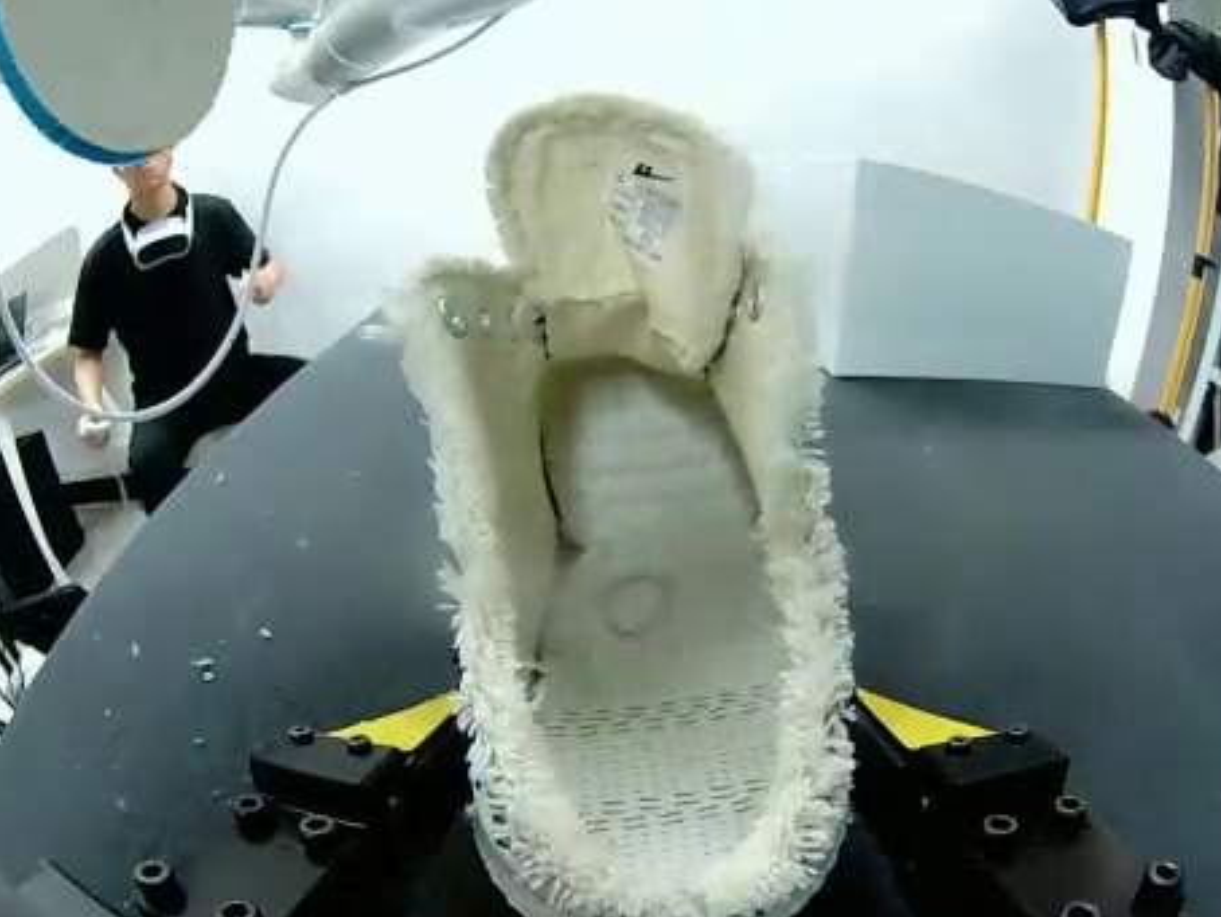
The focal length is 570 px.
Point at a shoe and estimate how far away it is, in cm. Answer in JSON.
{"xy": [649, 676], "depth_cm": 13.0}
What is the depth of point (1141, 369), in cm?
146.7
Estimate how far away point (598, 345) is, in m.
0.18
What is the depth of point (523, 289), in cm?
16.3
